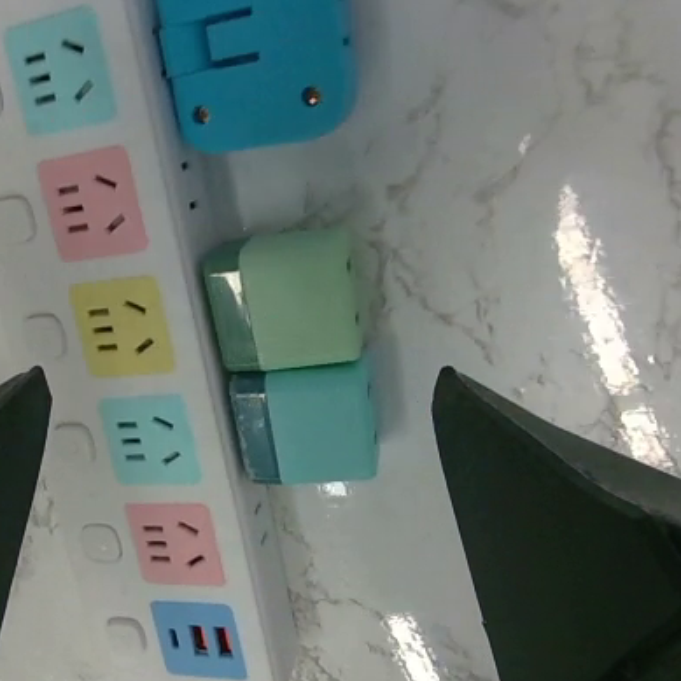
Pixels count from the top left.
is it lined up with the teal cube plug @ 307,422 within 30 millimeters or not nope
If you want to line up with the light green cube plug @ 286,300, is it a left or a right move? right
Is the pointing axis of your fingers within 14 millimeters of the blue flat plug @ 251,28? nope
